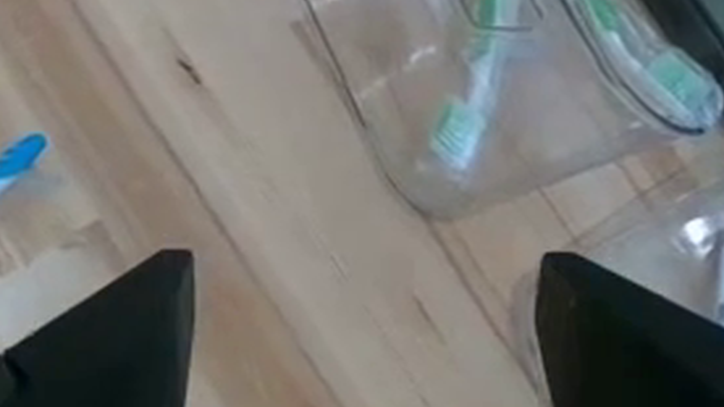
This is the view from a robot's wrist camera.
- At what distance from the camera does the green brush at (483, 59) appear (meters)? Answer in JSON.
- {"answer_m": 0.283}
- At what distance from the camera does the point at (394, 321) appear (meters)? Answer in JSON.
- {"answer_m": 0.304}
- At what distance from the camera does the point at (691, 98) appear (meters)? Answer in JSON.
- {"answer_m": 0.294}
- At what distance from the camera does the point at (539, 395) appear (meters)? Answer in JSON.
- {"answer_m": 0.334}
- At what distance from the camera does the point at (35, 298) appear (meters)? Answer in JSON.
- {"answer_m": 0.230}
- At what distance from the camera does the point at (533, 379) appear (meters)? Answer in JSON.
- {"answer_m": 0.336}
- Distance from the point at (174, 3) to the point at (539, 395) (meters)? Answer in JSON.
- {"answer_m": 0.198}
